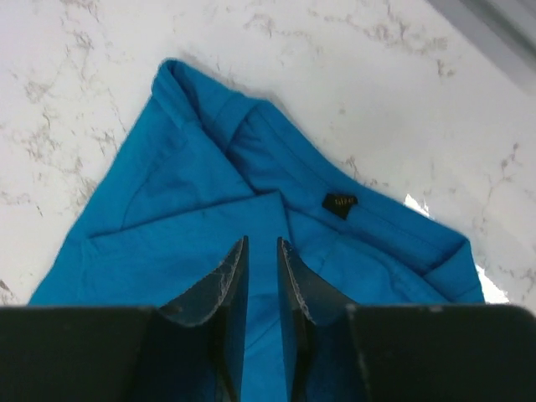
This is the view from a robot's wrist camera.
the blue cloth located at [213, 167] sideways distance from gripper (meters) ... left: 0.034
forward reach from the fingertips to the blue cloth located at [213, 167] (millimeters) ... 82
